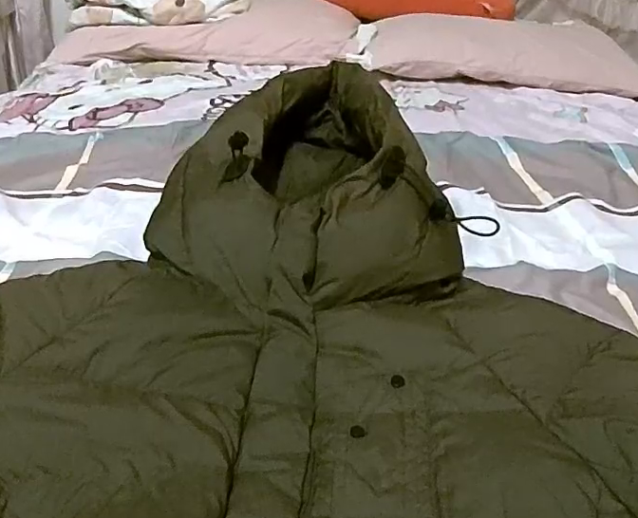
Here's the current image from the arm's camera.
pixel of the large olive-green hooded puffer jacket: x=331, y=494
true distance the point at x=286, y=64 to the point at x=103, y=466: 993 mm
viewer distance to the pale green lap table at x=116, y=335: Not found
